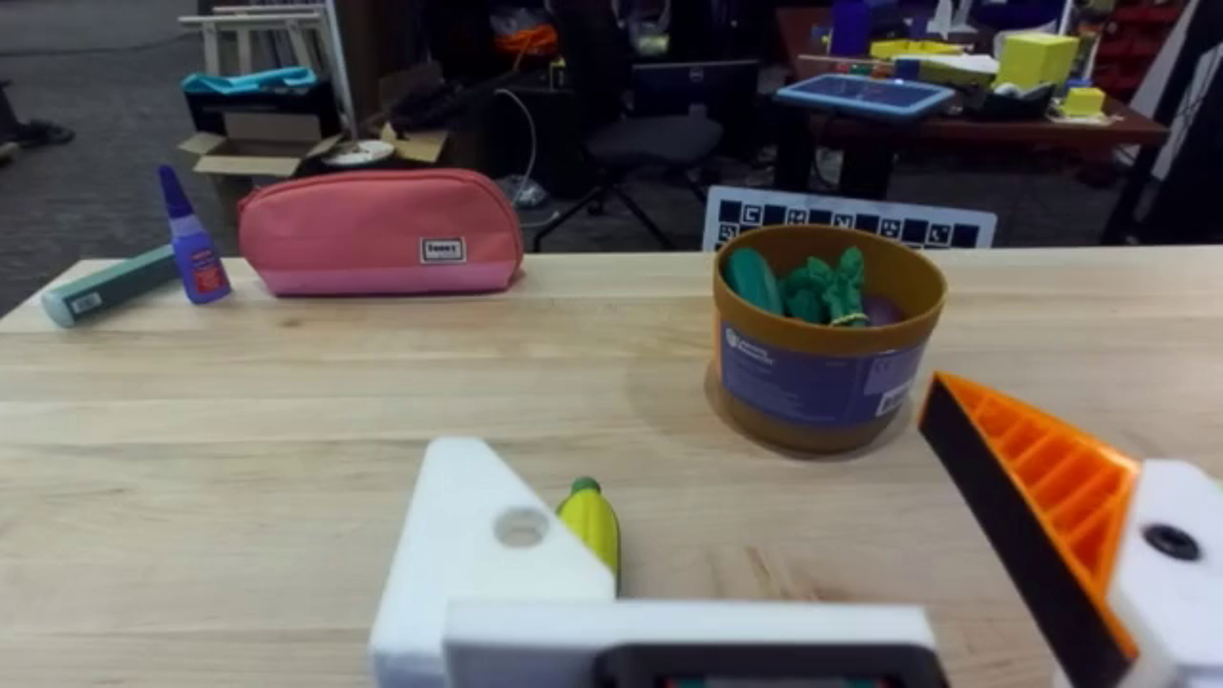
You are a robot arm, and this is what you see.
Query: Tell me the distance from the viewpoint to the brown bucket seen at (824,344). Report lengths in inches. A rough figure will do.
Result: roughly 15 in
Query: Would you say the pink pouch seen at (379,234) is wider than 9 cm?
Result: yes
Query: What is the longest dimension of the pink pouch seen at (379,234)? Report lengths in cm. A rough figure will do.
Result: roughly 24 cm
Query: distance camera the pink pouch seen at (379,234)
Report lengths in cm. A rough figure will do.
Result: roughly 60 cm
